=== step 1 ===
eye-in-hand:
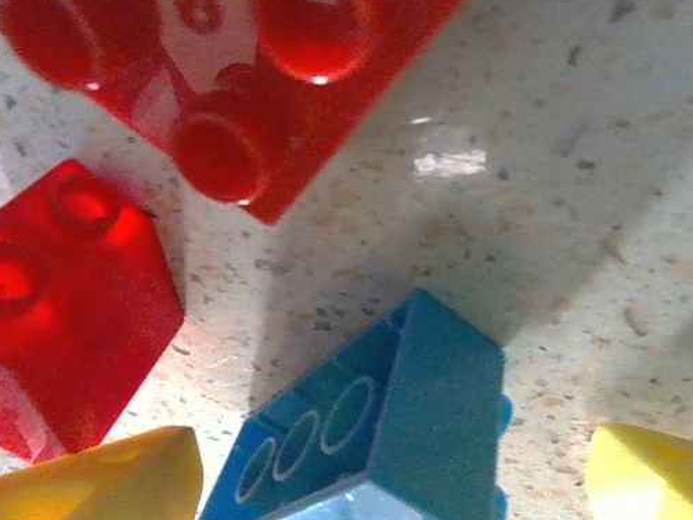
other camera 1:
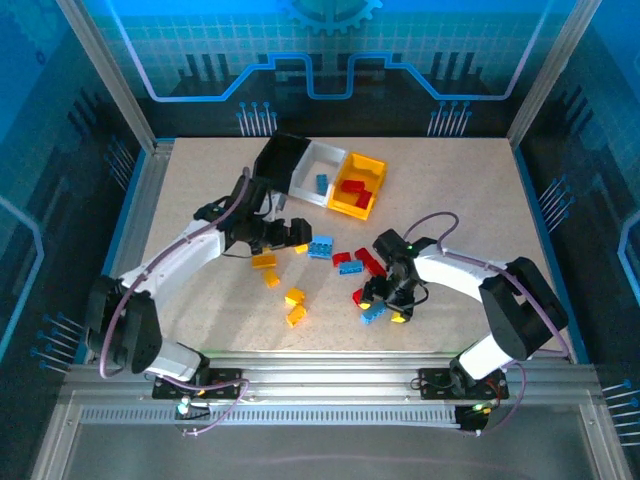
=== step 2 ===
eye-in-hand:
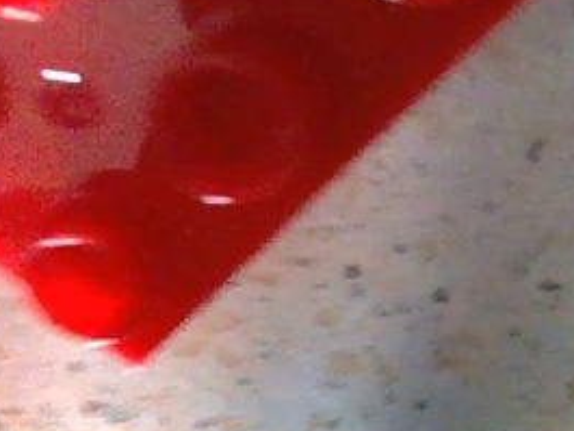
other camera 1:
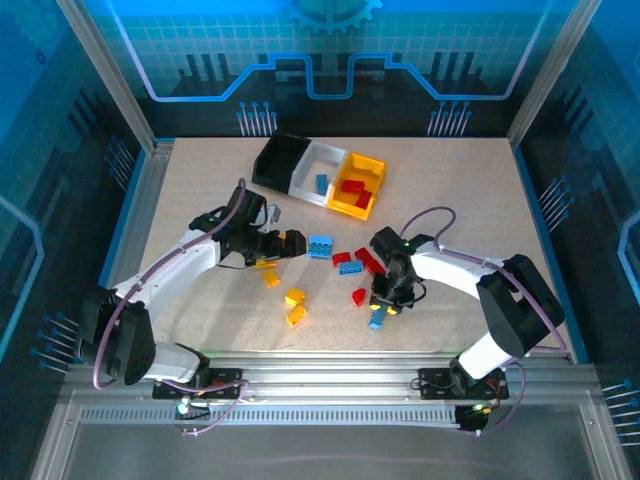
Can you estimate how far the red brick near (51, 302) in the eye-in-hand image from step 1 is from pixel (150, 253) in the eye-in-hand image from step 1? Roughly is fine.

18 millimetres

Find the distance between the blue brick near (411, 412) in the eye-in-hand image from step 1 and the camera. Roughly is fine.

69 millimetres

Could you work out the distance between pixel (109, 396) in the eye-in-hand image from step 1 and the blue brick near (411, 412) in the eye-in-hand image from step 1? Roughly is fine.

47 millimetres

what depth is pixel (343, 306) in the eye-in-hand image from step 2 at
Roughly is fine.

82 millimetres

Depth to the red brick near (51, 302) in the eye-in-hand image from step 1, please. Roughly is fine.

75 millimetres

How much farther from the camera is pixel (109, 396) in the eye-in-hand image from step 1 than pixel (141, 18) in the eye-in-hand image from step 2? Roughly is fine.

36 millimetres

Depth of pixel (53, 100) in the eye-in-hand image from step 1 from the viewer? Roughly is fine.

81 millimetres

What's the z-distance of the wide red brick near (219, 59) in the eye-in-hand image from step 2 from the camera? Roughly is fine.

48 millimetres

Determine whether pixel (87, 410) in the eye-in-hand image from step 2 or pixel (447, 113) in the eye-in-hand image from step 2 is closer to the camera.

pixel (447, 113) in the eye-in-hand image from step 2

